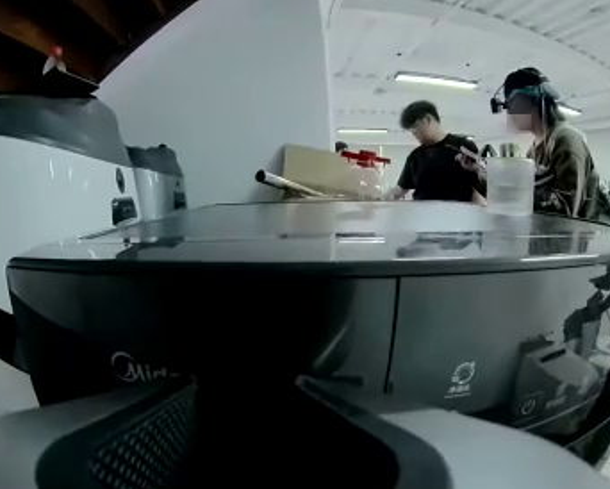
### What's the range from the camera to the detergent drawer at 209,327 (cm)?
around 9.0 centimetres

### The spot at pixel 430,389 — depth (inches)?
around 4.0 inches

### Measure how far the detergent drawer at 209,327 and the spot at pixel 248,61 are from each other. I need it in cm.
around 163.6 centimetres

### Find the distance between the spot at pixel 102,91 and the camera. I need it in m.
around 1.144 metres

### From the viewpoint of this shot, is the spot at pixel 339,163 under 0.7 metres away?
no

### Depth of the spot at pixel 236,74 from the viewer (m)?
around 1.318 metres

